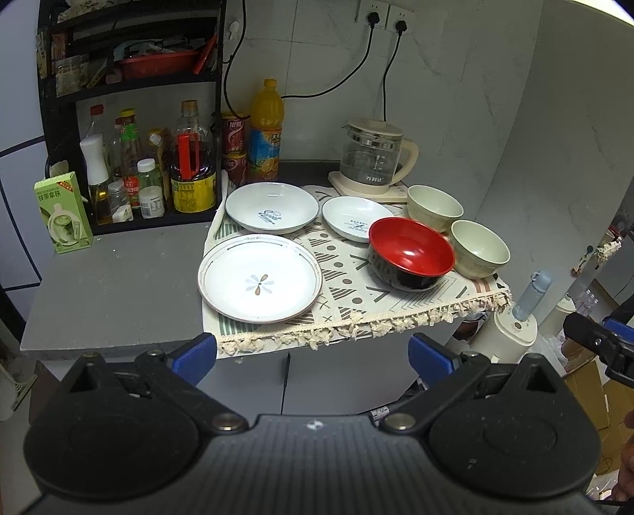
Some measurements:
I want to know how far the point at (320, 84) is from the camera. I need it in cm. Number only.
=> 67.6
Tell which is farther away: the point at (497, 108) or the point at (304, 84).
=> point at (497, 108)
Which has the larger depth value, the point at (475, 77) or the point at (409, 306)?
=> point at (475, 77)
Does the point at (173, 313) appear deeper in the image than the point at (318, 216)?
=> No.
